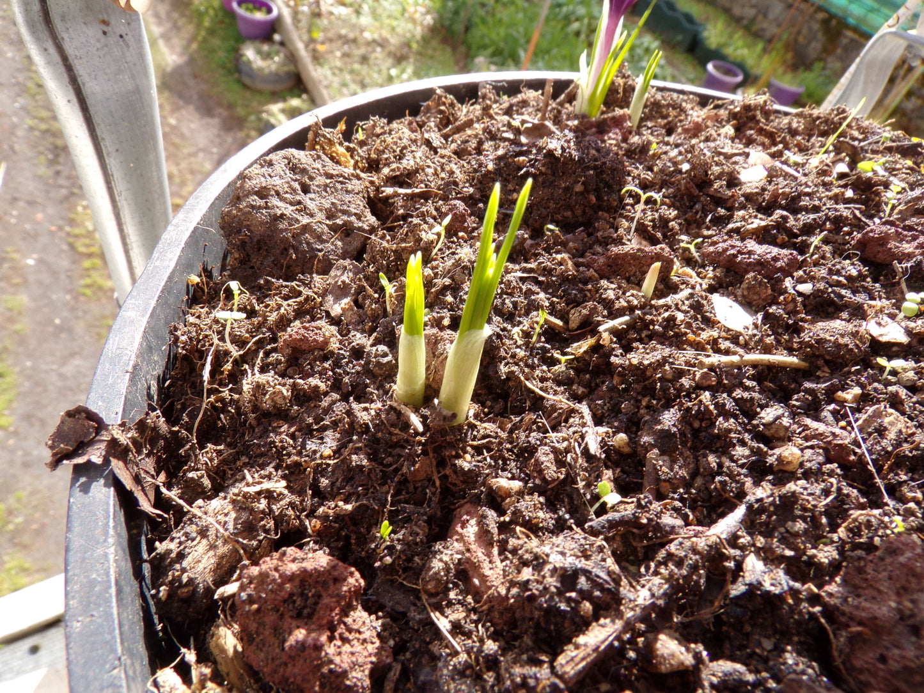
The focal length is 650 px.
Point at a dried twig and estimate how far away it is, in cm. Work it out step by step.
Position in the image: (753, 361)
Edges: (699, 360), (807, 364)
Apparent size = √((807 - 699)² + (364 - 360)²) = 108 px
Actual size ≈ 2.9 cm
Distance = focal length · actual size / apparent size = 650 · 2.9 / 108 = 17.5 cm
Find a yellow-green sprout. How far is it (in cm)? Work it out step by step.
Position in the image: (479, 309)
Edges: (453, 422), (527, 180)
Apparent size = √((527 - 453)² + (422 - 180)²) = 253 px
Actual size ≈ 5.9 cm
Distance = focal length · actual size / apparent size = 650 · 5.9 / 253 = 15.2 cm
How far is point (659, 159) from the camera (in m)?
0.232
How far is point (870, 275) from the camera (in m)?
0.199
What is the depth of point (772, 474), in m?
0.159
